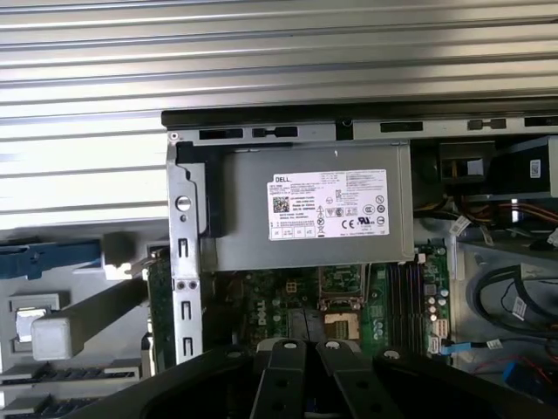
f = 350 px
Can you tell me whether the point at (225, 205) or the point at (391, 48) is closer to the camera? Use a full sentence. Of the point at (225, 205) and the point at (391, 48), the one in front from the camera's view is the point at (225, 205).
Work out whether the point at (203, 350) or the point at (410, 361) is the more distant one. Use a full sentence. Ranking the point at (203, 350) and the point at (410, 361) by depth, the farther comes out as the point at (203, 350).
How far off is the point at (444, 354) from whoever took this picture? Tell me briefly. The scene depth at the point at (444, 354) is 14.2in.
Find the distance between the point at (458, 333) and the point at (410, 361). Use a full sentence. The point at (410, 361) lies at a distance from the point at (458, 333) of about 13.2in.
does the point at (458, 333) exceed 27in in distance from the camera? nope
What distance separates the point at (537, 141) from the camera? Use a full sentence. The point at (537, 141) has a depth from the camera of 9.2in.
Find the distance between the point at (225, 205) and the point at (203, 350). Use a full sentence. A straight line from the point at (225, 205) to the point at (203, 350) would be 3.5in long.
